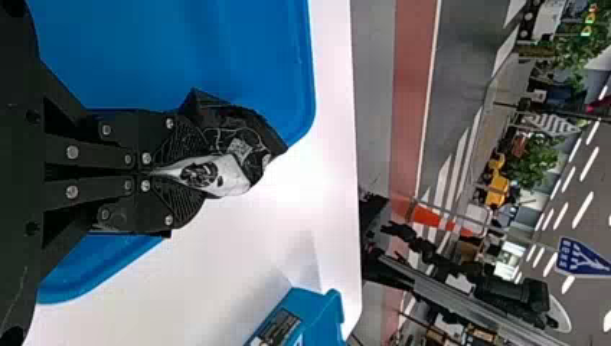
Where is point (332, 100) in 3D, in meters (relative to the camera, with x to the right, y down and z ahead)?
(0.038, -0.102, 0.445)

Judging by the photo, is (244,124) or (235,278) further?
(235,278)

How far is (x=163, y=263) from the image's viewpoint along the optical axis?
309 mm

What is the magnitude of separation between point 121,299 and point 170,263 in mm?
51

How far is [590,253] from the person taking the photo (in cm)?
303.1

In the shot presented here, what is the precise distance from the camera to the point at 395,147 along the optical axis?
9.792 ft

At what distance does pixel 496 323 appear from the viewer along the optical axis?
65.05 inches

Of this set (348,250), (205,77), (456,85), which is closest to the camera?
(205,77)

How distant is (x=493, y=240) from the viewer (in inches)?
401.83

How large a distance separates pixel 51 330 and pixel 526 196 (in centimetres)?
1409.0

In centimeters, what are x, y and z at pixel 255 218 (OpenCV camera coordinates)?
(-6.4, 5.9, 39.7)

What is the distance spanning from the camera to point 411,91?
9.473ft

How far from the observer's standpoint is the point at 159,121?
15.7 cm

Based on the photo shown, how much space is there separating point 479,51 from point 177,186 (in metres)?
5.470

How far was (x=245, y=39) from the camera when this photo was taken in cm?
26.5

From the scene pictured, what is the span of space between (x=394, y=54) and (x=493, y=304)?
1.794 m

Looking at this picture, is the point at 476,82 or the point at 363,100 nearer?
the point at 363,100

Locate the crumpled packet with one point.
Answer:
[252,133]
